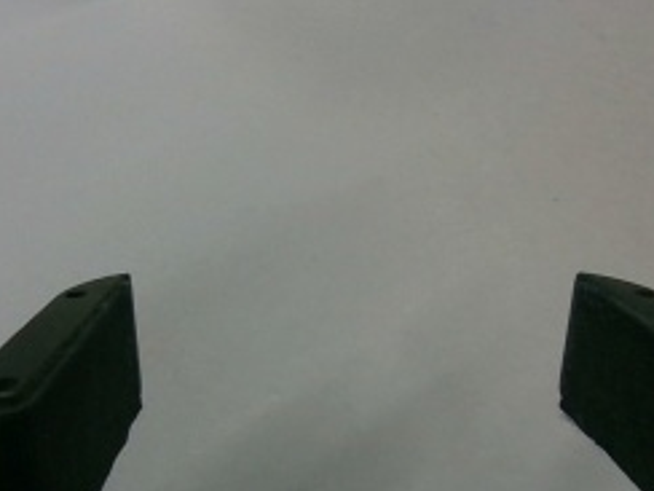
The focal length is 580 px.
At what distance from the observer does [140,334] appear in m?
0.146

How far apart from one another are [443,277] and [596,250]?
0.046m

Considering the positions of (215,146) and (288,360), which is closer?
(288,360)

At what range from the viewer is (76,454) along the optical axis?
7.2 centimetres

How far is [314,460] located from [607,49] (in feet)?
0.636

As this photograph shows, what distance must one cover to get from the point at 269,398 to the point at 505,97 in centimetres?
13.8

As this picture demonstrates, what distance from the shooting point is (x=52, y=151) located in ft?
0.607

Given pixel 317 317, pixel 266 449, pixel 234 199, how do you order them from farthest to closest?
pixel 234 199, pixel 317 317, pixel 266 449

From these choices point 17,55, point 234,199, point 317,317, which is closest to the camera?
point 317,317

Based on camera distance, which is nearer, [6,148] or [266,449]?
[266,449]

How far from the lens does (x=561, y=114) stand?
8.10 inches

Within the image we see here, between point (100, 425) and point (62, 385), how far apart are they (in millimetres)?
13

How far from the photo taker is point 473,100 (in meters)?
0.209

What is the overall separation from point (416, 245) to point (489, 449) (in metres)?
0.060

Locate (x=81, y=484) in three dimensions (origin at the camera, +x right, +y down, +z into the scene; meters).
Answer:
(-0.032, 0.031, 0.072)

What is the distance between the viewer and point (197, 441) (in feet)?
0.428

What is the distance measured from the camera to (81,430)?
7.3 cm

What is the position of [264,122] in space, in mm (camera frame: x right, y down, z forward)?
(-21, -41, 197)

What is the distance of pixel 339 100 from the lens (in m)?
0.206

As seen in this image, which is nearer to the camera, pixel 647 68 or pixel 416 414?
pixel 416 414

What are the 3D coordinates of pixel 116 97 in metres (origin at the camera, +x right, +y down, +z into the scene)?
(-0.074, -0.051, 0.202)

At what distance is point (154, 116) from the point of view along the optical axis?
0.197m

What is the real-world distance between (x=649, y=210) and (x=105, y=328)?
164mm
